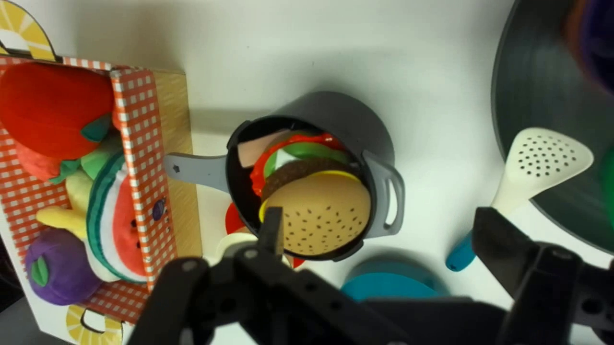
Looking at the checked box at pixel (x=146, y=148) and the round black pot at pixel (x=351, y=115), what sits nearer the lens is the round black pot.
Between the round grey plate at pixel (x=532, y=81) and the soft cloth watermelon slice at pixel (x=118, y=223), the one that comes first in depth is the round grey plate.
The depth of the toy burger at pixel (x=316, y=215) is 8.2 inches.
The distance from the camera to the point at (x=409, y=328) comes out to 3.3 inches.
